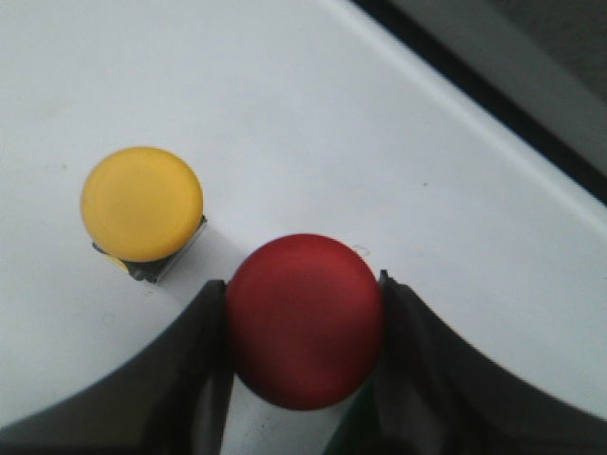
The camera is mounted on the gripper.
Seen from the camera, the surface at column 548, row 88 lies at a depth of 25.2 centimetres.
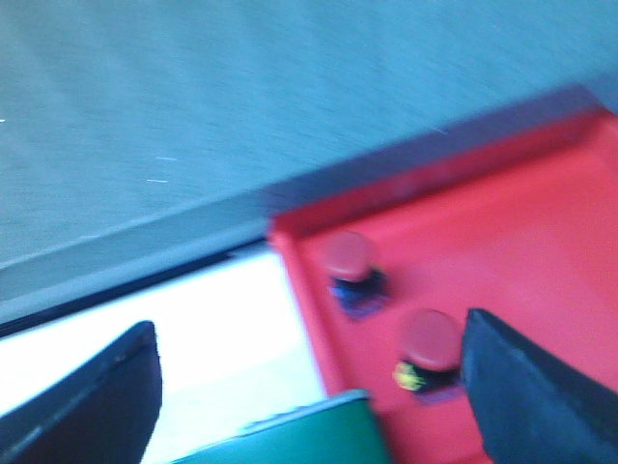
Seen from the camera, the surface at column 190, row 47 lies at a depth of 49.4 centimetres.
